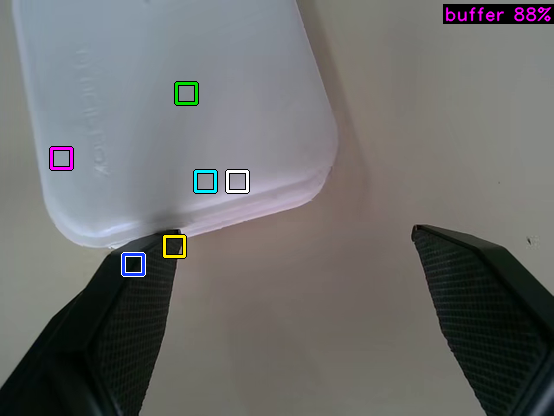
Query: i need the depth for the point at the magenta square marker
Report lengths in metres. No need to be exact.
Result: approximately 0.09 m
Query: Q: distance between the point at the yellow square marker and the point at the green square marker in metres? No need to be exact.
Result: approximately 0.04 m
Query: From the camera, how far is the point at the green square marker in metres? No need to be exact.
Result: approximately 0.10 m
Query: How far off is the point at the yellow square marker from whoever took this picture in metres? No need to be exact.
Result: approximately 0.08 m
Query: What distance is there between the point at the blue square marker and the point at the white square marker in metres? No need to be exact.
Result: approximately 0.04 m
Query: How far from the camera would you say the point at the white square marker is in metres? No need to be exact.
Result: approximately 0.09 m
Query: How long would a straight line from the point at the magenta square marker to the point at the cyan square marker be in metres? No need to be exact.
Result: approximately 0.04 m
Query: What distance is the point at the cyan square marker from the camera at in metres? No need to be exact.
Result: approximately 0.09 m
